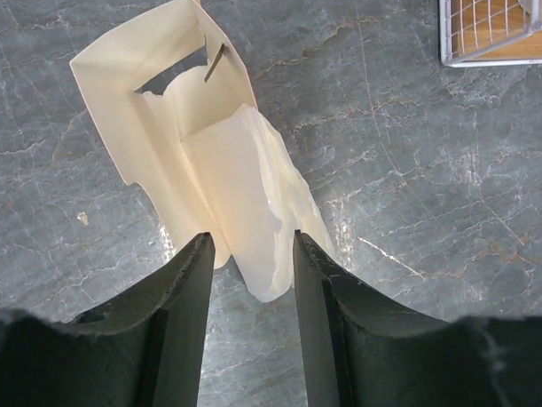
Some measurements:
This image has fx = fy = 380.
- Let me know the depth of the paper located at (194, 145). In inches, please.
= 9.8
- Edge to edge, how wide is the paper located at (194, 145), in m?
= 0.065
